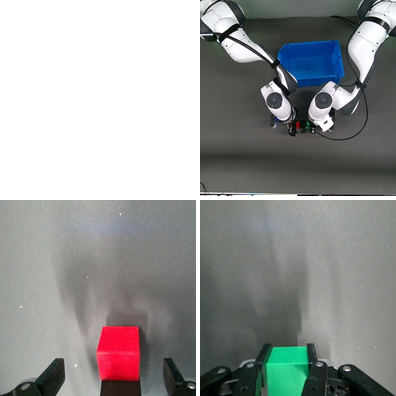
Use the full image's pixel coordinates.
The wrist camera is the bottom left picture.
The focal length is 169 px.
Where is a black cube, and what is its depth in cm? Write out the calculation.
Position in the image: (120, 395)
Endpoints: (100, 394), (141, 394)
Apparent size = 141 - 100 = 41 px
Real size ≈ 3.3 cm
Distance = focal length * real size / apparent size = 169 * 3.3 / 41 = 13.6 cm
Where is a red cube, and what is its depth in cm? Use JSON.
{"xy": [118, 352], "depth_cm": 13.3}
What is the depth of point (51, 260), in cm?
15.5
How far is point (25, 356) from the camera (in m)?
0.199
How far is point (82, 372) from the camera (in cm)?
19.8
